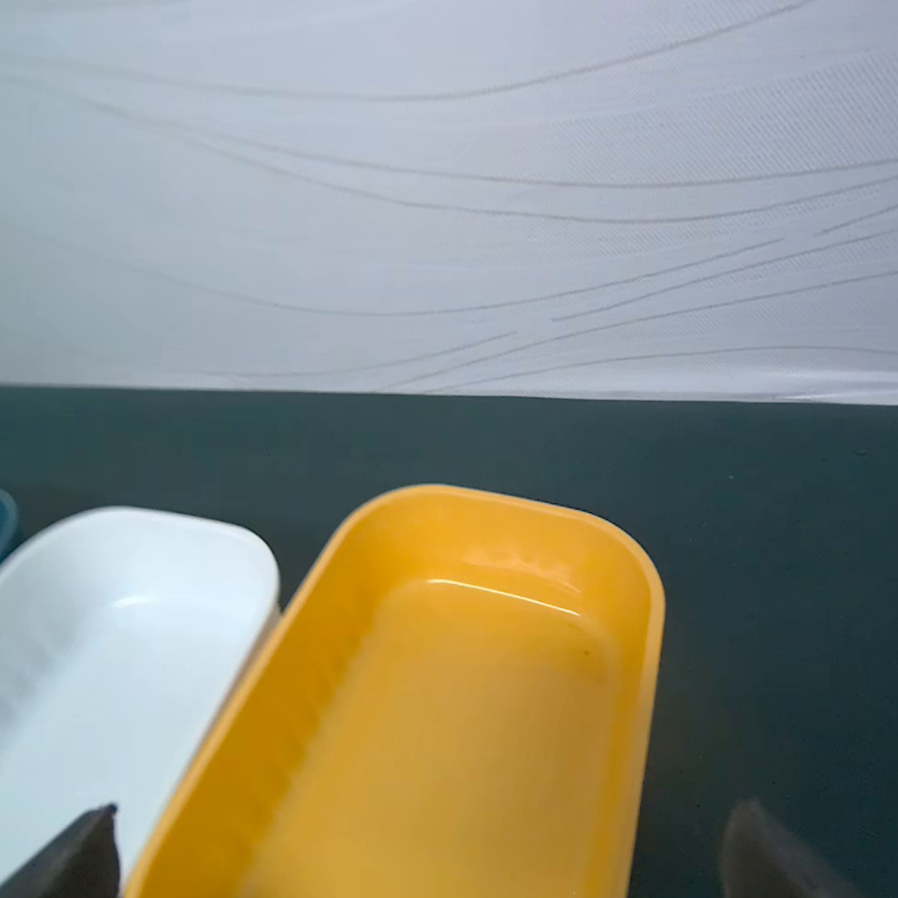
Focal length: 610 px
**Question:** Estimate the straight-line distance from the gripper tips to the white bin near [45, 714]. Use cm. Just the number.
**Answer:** 33.1

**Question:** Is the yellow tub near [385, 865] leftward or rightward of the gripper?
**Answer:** left

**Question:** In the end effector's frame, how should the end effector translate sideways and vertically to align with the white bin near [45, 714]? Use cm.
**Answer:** left: 20.8 and down: 16.9

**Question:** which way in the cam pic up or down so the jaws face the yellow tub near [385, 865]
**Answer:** down

